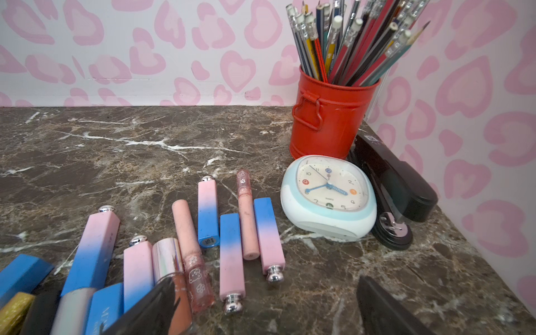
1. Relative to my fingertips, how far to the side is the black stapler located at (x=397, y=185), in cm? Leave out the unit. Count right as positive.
13.3
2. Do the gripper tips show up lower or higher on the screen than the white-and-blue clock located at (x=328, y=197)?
Lower
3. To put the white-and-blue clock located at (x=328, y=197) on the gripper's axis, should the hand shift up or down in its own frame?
down
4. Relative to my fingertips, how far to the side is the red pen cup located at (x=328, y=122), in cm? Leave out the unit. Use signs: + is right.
7.3
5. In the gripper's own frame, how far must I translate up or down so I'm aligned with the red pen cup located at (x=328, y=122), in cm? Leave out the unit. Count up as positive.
3.3
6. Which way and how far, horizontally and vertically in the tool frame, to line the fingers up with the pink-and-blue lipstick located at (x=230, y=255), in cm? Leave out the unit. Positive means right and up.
-3.2, -5.2
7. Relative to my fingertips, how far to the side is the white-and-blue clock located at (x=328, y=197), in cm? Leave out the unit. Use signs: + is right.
6.5
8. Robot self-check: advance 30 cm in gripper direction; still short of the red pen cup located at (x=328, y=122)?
No
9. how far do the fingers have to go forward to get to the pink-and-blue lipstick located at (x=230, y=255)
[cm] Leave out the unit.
5.5
